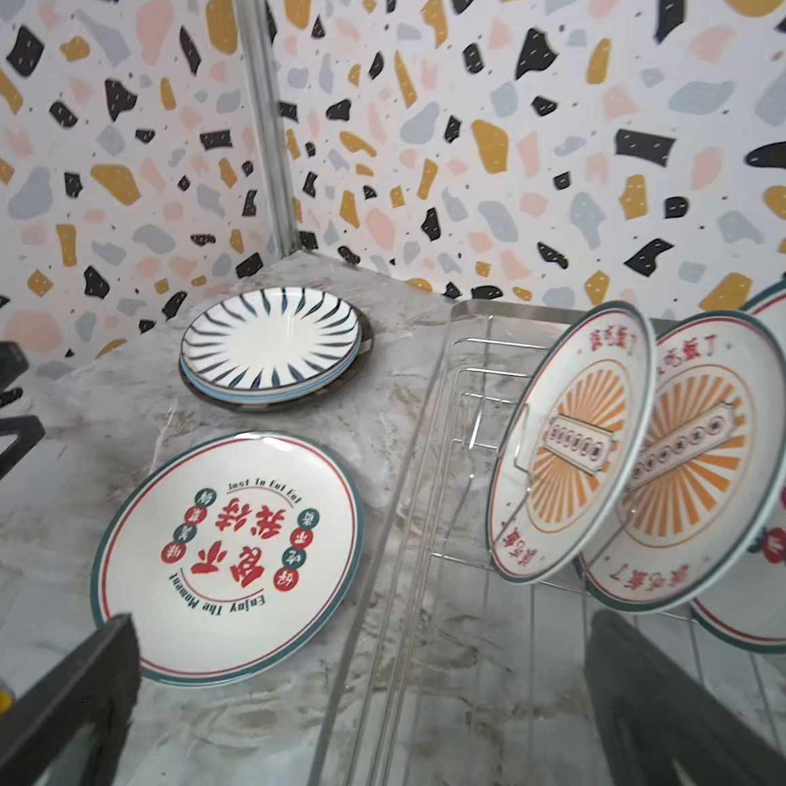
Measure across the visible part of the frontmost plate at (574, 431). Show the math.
Real size ~ 17.1 cm
Edges: (514, 581), (628, 305)
Size in the image = sqrt((628 - 514)**2 + (581 - 305)**2) = 299 px
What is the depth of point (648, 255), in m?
0.489
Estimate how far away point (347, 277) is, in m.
0.705
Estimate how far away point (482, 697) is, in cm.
27.7
